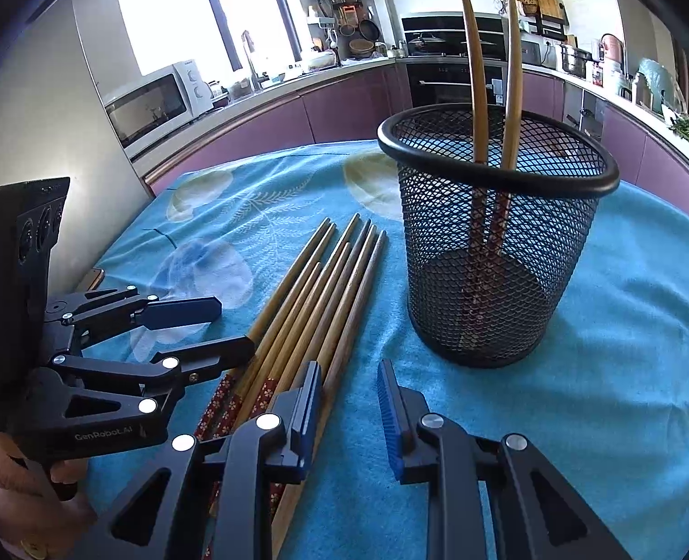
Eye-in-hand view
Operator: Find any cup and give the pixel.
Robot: (496, 278)
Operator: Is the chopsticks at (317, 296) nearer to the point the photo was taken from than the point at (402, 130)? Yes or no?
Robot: No.
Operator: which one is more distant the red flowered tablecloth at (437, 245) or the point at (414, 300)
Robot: No red flowered tablecloth in view, so I can't say.
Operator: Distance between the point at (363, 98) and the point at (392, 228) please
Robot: 1650 mm.
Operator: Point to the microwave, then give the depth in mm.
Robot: (153, 105), 613 mm
